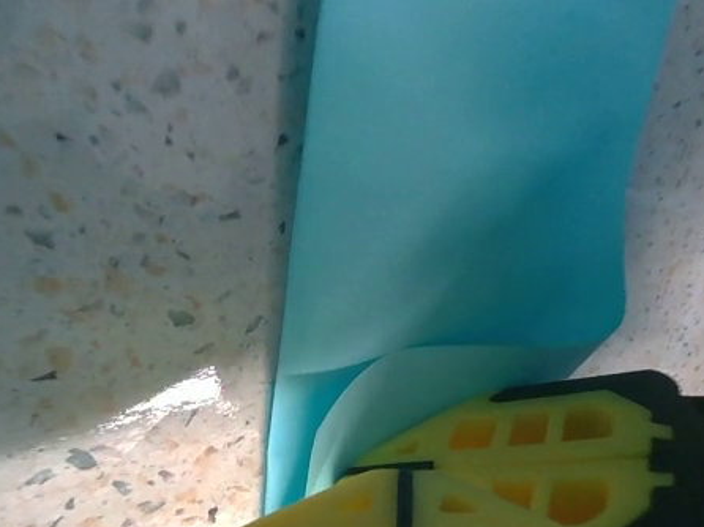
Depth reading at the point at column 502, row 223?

It's 12.8 cm away.

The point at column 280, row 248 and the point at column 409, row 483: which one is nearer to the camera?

It looks like the point at column 409, row 483 is nearer.

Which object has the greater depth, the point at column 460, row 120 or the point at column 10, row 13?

Probably the point at column 460, row 120.

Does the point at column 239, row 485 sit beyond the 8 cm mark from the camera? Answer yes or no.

yes

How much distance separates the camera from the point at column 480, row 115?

The depth is 11.4 cm.

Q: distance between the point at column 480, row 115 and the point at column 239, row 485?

Straight line: 8.3 cm.

